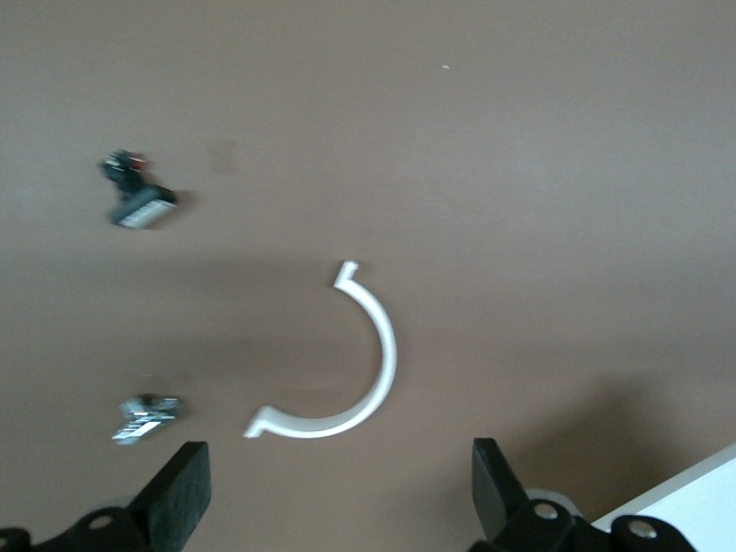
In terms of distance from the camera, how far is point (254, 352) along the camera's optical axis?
42.9 cm

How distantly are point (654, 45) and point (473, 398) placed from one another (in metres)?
0.364

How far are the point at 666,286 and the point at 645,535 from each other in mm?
410

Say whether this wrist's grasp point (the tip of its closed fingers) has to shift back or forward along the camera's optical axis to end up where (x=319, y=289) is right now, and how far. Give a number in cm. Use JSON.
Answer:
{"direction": "forward", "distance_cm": 25.7}

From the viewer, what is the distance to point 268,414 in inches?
16.85

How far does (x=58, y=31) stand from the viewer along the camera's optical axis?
0.380 m

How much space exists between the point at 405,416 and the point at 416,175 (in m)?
0.235

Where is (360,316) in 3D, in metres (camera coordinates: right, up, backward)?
(-0.011, -0.034, -0.426)

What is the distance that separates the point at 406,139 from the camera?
0.402 m

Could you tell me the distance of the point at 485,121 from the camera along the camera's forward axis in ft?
1.316

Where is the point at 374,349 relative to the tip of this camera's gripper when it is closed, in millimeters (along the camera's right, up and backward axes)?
(13, -4, -267)

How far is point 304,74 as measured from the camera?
391 millimetres

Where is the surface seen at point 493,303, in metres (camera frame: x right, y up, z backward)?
(0.117, -0.021, -0.428)

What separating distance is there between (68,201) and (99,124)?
0.076 m

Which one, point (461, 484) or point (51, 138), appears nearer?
point (51, 138)

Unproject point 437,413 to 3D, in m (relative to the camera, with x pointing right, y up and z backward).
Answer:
(0.066, -0.132, -0.444)

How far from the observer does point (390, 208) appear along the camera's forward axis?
1.350ft

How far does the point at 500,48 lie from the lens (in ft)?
1.284

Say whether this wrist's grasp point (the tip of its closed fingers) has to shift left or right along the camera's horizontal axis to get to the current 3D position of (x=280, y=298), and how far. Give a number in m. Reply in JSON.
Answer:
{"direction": "left", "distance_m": 0.076}

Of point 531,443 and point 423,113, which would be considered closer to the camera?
point 423,113

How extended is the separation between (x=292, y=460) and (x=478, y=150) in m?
0.351

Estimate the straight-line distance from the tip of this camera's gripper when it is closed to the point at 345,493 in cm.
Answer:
33.1

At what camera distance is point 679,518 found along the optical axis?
1.083ft

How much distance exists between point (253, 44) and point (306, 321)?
0.251 m

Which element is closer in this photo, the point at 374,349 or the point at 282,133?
the point at 282,133
